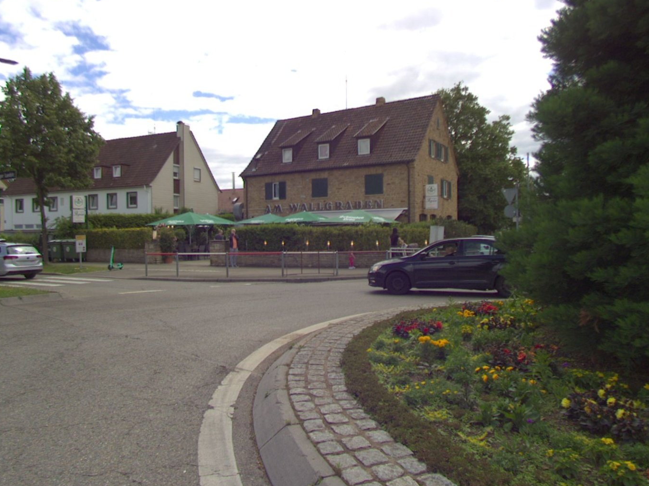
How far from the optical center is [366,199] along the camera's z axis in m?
34.6

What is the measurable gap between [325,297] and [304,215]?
772 inches

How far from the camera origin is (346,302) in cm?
1070

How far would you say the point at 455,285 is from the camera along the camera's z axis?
12.1m

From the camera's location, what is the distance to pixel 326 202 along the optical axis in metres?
36.2

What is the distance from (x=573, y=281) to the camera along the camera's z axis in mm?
4904

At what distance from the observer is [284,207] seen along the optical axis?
125 feet

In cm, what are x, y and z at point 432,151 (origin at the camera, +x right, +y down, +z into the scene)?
(817, -681, 3700)

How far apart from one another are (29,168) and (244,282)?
1392 centimetres

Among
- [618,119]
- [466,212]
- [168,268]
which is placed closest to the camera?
[618,119]

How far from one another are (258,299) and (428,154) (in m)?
26.8

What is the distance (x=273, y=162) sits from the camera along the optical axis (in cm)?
3964

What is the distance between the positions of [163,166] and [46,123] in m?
19.8

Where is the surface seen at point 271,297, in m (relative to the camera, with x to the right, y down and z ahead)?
(-1.36, 1.33, 11.98)

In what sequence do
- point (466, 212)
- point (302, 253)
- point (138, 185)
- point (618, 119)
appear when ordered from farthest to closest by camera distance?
point (466, 212)
point (138, 185)
point (302, 253)
point (618, 119)

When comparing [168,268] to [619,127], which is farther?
[168,268]

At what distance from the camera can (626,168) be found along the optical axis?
4275 millimetres

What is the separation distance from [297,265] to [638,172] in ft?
60.0

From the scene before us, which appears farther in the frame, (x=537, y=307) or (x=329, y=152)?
(x=329, y=152)

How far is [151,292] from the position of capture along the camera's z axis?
45.3 ft

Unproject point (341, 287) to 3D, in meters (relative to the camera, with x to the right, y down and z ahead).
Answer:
(0.50, 1.33, 14.86)

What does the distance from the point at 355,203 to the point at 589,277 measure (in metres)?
30.0

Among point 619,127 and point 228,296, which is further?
point 228,296
